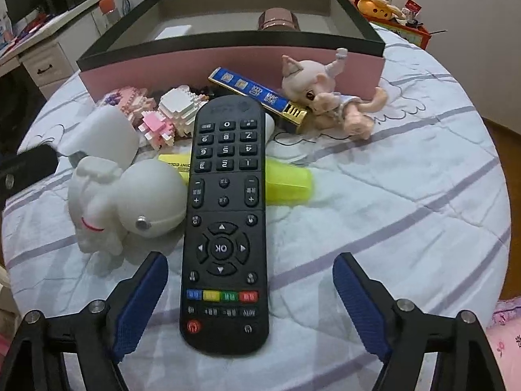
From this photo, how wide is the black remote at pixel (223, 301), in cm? 4.0cm.
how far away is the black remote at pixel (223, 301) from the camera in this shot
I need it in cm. 10.9cm.
